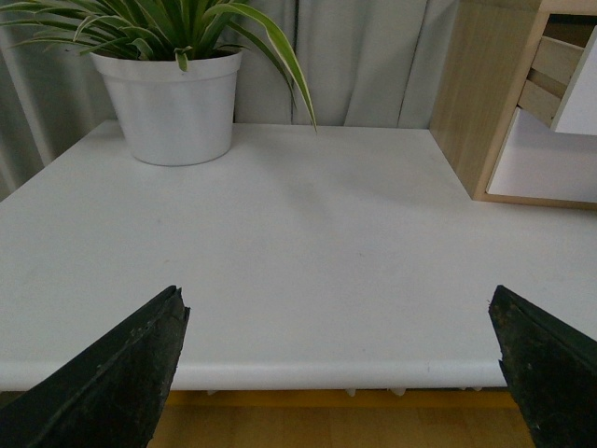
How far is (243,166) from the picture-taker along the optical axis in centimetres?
50.7

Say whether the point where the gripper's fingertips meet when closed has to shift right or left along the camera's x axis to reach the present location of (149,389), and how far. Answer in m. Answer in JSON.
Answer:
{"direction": "left", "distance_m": 0.043}

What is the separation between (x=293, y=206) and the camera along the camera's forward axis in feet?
1.395

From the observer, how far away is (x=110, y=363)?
6.9 cm

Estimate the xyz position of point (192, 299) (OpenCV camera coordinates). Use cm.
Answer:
(-8.5, 5.6, 29.9)

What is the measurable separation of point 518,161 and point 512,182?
27mm

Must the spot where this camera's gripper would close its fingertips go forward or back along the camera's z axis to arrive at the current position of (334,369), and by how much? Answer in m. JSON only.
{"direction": "forward", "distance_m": 0.151}

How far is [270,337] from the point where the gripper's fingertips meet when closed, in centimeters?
18.2

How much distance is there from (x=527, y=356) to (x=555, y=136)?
1.309ft

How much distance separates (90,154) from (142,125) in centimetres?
12.0

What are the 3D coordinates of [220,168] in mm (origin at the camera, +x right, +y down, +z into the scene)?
(-104, -81, 498)

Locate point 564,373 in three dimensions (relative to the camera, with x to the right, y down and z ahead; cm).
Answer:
(5.3, 2.9, 7.4)

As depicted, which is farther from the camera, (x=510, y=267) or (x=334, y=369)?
(x=510, y=267)

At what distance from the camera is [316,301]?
0.994ft

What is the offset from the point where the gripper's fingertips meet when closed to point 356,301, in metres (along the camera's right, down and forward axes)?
(0.037, 0.041, 0.202)

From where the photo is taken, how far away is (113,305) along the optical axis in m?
0.289

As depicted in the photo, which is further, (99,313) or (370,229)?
(370,229)

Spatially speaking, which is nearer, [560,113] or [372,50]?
[560,113]

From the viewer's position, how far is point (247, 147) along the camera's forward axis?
560 millimetres

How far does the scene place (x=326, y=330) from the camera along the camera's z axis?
0.278 meters

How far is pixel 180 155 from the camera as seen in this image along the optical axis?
485mm

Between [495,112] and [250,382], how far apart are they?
373mm

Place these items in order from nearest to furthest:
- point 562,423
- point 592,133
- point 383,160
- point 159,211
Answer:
point 562,423 < point 592,133 < point 159,211 < point 383,160

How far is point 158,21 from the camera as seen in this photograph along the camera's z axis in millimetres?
377

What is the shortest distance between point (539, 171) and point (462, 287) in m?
0.196

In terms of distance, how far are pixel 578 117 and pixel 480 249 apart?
141 mm

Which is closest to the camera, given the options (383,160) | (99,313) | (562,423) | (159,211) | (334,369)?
(562,423)
